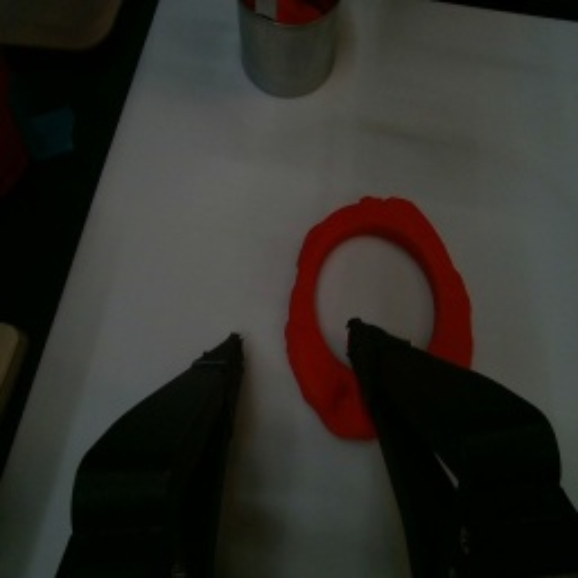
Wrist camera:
1. Is it more than 6 cm from the camera to pixel x=423, y=206?
Yes
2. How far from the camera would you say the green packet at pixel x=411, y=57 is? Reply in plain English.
I can't answer that: there isn't a green packet in the photo.
3. At which pixel can you see the white board, and how far away, in centimetres?
x=204, y=181, 15.9 cm
4. For this image, is pixel x=333, y=294 less than 7 cm away from the camera?
No
